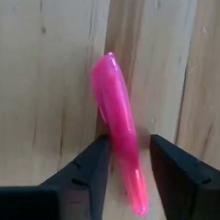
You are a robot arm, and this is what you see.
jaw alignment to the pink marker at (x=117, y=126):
Left 0.8 centimeters and up 1.6 centimeters.
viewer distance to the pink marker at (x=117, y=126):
9.1 centimeters.
